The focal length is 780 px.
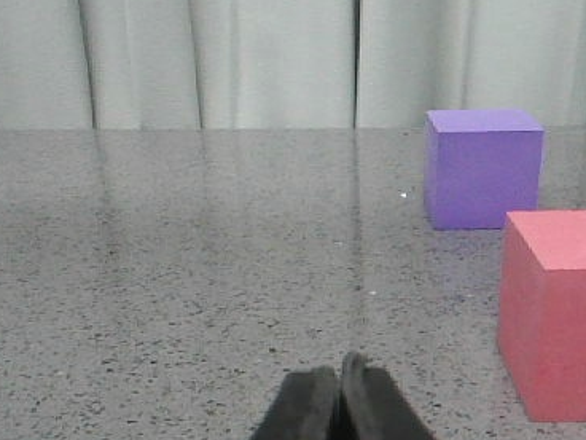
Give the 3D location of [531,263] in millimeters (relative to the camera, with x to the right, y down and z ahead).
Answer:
(83, 15, 270)

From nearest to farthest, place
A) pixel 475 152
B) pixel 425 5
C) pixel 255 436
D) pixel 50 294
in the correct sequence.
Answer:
pixel 255 436 → pixel 50 294 → pixel 475 152 → pixel 425 5

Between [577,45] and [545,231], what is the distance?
0.455 metres

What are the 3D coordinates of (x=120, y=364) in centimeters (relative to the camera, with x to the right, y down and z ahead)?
(-7.0, 5.9, 32.4)

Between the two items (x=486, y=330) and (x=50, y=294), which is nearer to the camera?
(x=486, y=330)

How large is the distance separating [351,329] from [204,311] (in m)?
0.071

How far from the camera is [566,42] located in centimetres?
68.1

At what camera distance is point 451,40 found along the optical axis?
2.308 feet

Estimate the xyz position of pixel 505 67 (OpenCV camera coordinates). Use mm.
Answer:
(189, -135, 696)

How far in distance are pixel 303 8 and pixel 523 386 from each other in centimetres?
48.3

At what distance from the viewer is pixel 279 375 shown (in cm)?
31.4

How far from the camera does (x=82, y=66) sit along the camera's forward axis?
721 mm

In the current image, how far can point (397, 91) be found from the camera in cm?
71.3

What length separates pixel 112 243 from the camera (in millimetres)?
454

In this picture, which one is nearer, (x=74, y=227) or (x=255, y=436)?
(x=255, y=436)

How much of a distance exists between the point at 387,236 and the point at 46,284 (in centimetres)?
19.0

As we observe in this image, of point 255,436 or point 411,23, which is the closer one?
point 255,436

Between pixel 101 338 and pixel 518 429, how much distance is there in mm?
180

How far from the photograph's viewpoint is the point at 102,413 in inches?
11.46

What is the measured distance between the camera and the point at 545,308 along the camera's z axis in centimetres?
26.0

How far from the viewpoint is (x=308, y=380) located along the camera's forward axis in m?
0.108

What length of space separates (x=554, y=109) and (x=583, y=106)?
0.026 metres

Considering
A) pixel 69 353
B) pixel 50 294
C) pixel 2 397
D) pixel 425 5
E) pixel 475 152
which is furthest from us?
pixel 425 5
